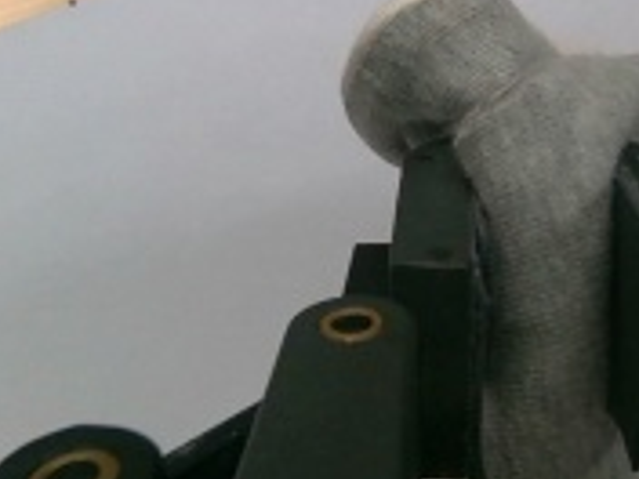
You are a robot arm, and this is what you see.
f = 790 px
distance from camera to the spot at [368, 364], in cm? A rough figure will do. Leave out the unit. 7
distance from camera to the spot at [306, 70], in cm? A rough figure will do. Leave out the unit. 31
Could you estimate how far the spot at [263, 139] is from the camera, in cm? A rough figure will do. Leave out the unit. 29
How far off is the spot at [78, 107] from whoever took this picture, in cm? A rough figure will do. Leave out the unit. 29
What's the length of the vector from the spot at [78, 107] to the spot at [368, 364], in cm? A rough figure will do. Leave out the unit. 25
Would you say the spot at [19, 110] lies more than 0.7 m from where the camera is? No.
